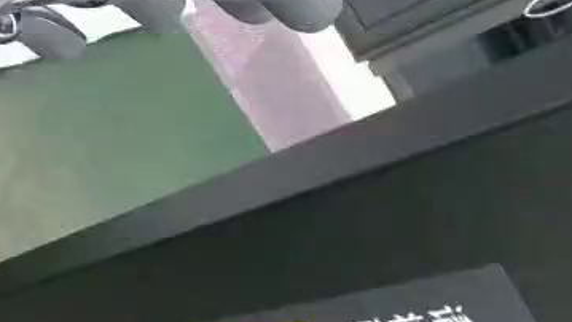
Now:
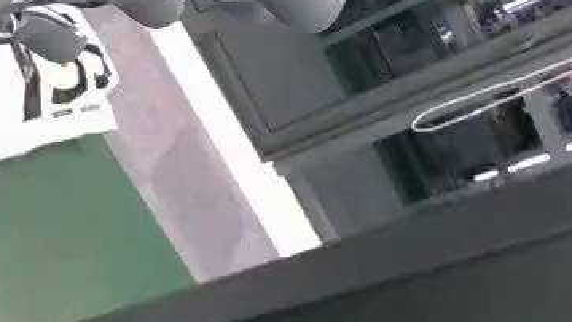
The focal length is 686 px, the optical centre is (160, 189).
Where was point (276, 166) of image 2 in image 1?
[371, 65]
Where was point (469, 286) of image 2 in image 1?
out of view
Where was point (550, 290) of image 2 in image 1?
out of view
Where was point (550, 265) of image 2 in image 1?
out of view
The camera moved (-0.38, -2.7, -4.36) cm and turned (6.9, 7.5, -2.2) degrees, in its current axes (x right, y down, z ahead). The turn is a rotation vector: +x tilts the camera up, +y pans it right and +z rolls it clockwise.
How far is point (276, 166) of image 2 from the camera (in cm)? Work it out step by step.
Match in image 1: (371, 65)
Lens distortion: small
With the camera's turn undone = (371, 65) rotated by (-6.9, -7.5, 2.2) degrees = (277, 158)
Shift in y = 158 - 166 = -8 px, too small to triangulate
Depth by eye ≈ 282.8 cm
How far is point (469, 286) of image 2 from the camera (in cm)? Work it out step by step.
Match in image 1: out of view, so can't triangulate
Depth by eye ≈ 24.0 cm
